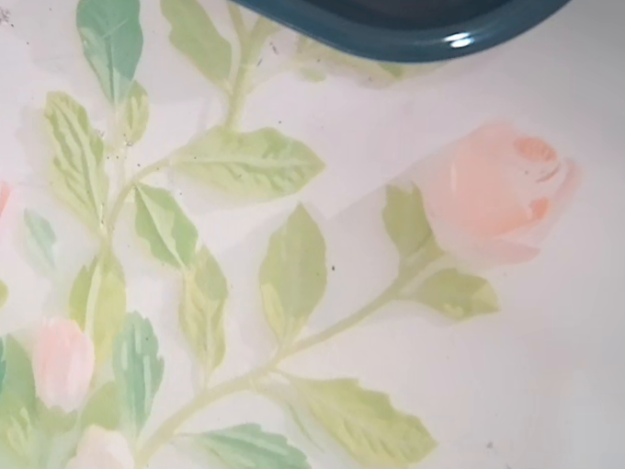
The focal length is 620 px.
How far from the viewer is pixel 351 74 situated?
22.9 cm

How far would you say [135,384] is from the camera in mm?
264

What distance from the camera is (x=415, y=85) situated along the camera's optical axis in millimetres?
227

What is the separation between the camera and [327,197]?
0.239 m

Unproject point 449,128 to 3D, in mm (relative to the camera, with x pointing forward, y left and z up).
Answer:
(228, -47, 36)

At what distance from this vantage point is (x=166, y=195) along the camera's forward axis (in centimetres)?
24.8

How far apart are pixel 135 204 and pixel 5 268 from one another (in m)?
0.072

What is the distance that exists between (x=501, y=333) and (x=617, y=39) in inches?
3.91

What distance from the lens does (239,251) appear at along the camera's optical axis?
0.247 meters

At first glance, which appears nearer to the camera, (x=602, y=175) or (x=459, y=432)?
(x=602, y=175)

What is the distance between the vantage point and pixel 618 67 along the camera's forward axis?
0.217m

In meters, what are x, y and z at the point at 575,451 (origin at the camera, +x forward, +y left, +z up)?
(0.240, -0.086, -0.066)

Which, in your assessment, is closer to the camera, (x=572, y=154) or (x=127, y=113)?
(x=572, y=154)

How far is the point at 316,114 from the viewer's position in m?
0.234

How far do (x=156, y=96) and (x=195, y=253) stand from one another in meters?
0.062

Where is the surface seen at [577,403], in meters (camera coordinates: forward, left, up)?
(0.237, -0.086, -0.051)

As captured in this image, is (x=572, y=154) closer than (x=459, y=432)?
Yes

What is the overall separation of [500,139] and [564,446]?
100mm

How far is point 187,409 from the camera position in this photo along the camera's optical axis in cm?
26.2

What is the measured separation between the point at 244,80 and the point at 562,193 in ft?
0.384

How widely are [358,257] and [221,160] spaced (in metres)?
0.063
